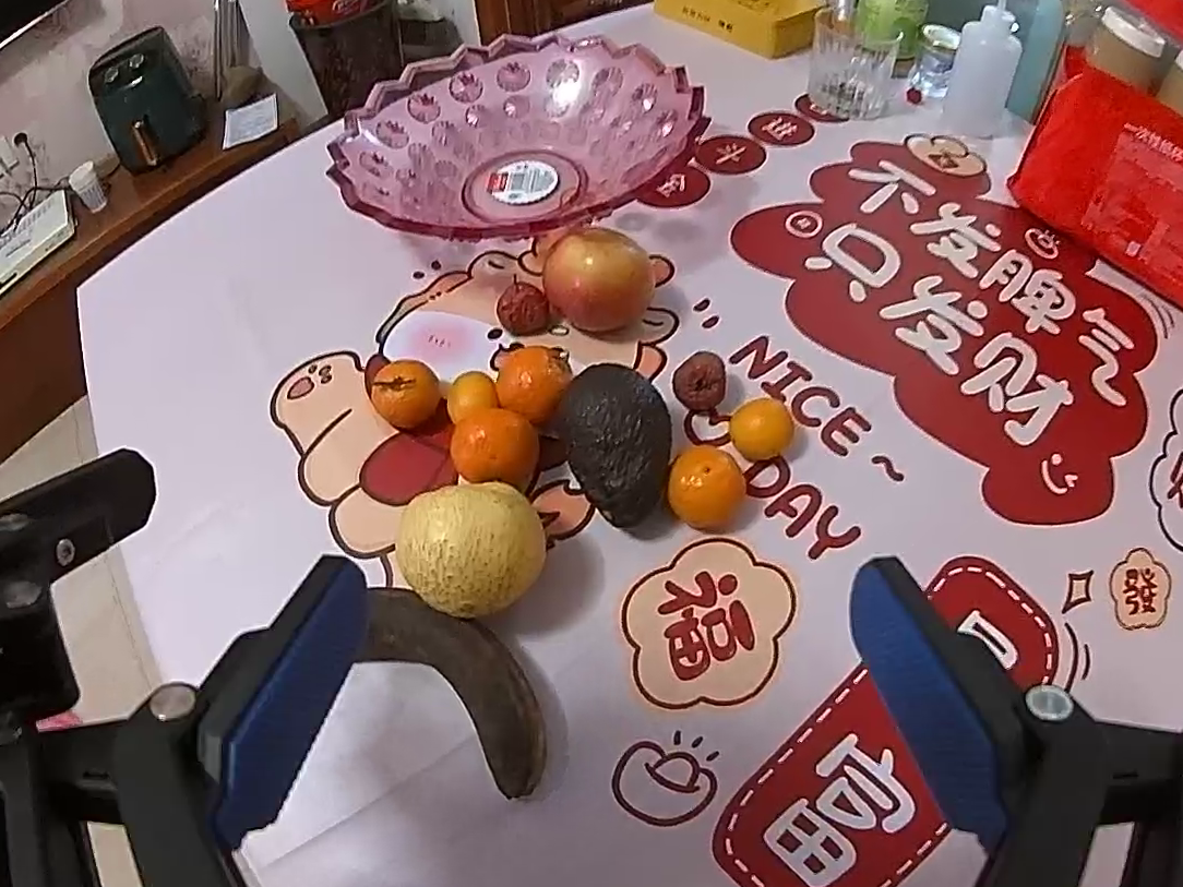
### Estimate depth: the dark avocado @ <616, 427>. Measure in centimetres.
31.4 centimetres

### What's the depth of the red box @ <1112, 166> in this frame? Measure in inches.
15.3 inches

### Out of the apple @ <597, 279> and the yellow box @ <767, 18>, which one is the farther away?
the yellow box

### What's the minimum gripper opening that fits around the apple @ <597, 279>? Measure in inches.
2.5 inches

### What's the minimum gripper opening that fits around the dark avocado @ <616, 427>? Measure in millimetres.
51 millimetres

